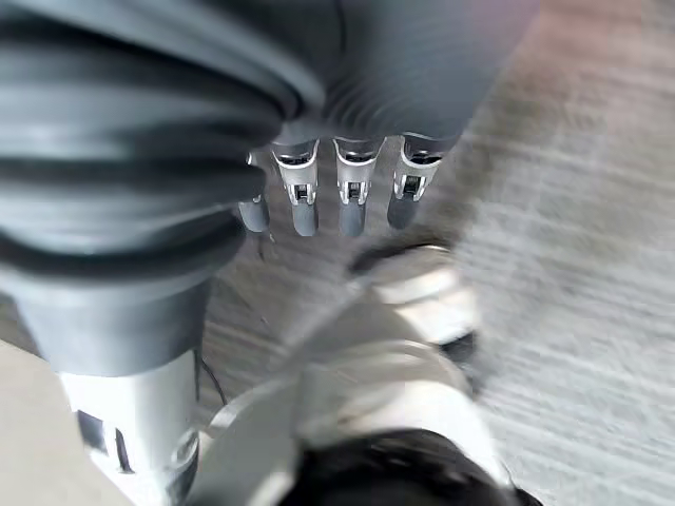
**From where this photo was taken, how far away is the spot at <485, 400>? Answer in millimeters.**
It's roughly 633 millimeters from the lens.

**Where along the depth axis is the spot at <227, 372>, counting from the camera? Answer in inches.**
About 29.2 inches from the camera.

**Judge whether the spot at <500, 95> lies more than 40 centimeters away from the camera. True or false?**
true

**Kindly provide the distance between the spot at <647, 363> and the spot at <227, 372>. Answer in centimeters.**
79.5 centimeters or so.

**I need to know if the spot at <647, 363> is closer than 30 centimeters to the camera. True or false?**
false

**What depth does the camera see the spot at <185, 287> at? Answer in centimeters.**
Estimated at 6.0 centimeters.

